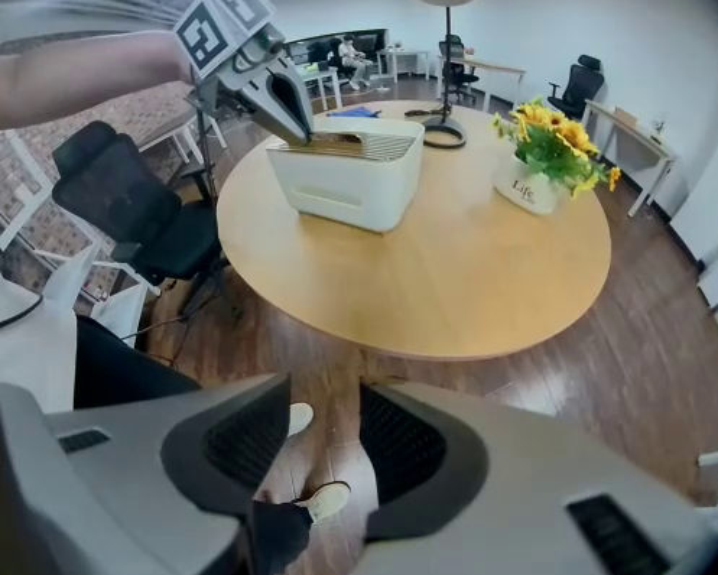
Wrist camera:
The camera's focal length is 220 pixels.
| the spot at pixel [224, 302] range from camera (mm) | 1062 |
| the spot at pixel [470, 311] range from camera (mm) | 255 |
| the spot at pixel [296, 116] range from camera (mm) | 210 |
| the spot at pixel [172, 168] range from camera (mm) | 2126 |
